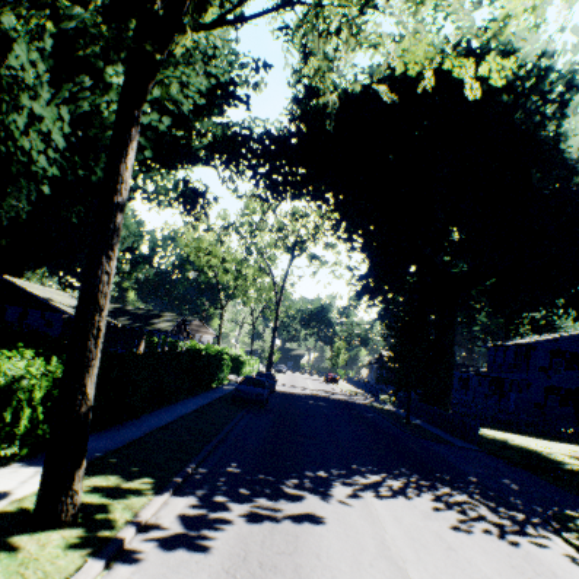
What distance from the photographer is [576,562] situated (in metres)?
9.32

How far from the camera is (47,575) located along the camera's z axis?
5049mm

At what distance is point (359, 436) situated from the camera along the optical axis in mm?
21395

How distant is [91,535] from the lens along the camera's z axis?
20.6 ft

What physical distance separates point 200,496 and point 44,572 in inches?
170

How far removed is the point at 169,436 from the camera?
13.9 meters

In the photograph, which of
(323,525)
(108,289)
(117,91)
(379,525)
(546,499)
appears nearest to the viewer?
(108,289)

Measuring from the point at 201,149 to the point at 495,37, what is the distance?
81.5ft

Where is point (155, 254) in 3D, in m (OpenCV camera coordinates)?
(-16.67, -4.03, 57.11)

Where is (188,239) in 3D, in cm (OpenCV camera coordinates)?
(-1555, -719, 7130)

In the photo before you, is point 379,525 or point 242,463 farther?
point 242,463

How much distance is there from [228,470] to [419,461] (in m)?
9.03

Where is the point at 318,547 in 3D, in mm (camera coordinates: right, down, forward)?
(486, 4432, 7610)

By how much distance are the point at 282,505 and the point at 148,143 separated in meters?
15.9

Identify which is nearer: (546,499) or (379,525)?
(379,525)

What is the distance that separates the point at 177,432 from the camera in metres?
14.7

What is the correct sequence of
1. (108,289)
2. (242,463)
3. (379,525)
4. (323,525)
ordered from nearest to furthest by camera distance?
1. (108,289)
2. (323,525)
3. (379,525)
4. (242,463)

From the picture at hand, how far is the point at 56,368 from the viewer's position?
1072cm

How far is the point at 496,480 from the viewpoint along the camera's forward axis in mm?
16299

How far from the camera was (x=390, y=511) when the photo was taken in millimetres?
10468

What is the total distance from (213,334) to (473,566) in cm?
6761

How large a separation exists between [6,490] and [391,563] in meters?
6.64

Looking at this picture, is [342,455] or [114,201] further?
[342,455]
